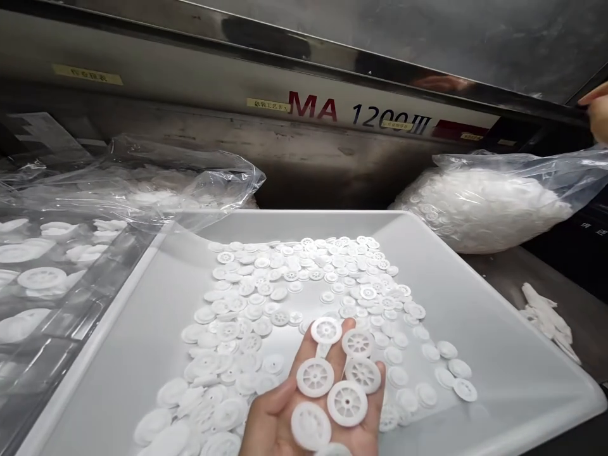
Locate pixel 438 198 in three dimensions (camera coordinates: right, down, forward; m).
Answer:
(0.277, -0.080, 0.386)

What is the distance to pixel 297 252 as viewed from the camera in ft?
1.381

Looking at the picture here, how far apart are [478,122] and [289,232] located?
1.914 ft

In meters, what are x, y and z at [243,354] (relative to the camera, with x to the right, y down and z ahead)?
(-0.073, 0.206, 0.263)

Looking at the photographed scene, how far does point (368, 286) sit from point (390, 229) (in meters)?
0.178

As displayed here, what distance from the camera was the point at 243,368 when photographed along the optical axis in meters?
0.250

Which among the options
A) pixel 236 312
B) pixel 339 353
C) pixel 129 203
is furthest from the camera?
pixel 129 203

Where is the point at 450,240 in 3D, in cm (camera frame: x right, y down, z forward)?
(32.1, 3.8, 41.0)

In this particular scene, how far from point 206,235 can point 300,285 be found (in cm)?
20.9

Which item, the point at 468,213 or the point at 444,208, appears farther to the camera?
the point at 444,208

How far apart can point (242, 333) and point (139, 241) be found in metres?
0.218

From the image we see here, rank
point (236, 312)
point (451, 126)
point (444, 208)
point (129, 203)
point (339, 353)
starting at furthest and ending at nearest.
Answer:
point (451, 126) > point (444, 208) > point (129, 203) > point (236, 312) > point (339, 353)

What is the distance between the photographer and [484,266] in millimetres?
457

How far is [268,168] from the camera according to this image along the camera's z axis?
48.3cm

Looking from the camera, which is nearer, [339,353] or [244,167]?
[339,353]

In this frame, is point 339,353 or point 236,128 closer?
point 339,353

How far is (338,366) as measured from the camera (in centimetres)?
16.1

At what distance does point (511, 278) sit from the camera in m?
0.432

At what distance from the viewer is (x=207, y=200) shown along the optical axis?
0.386 meters

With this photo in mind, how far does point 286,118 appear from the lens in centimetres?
40.2

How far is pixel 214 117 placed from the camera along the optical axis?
39.1cm

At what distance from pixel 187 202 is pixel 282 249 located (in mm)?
198

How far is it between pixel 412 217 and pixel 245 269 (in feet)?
1.163
